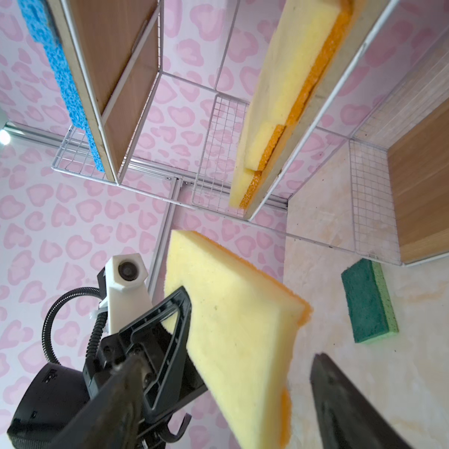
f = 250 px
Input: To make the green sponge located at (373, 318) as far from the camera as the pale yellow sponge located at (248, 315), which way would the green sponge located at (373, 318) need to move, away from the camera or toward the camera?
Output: toward the camera
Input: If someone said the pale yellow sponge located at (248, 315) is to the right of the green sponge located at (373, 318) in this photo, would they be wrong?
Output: yes
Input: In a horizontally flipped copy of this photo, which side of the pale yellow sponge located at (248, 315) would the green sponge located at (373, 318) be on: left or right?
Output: left
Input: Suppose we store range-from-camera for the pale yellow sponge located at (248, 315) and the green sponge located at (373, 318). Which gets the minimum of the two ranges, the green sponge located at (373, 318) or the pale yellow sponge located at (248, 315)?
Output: the pale yellow sponge
